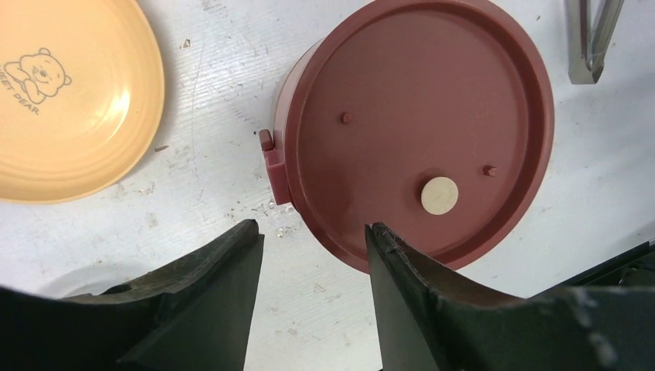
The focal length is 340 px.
[request] How far would my fingertips travel in a straight line to get to the small pale round button seen at 439,193?
[reply] 7.3 centimetres
[request] from the fingertips, is the maroon disc lid seen at 422,103 under 12 centimetres away
Write 1 for yes and 0 for no.
[reply] 1
[request] From the tips of the fingers, how far forward along the approach axis is the yellow-orange plate seen at 83,69?
[reply] 15.9 centimetres
[request] Is the yellow-orange plate seen at 83,69 sitting left or right of the fingertips?
[reply] Left
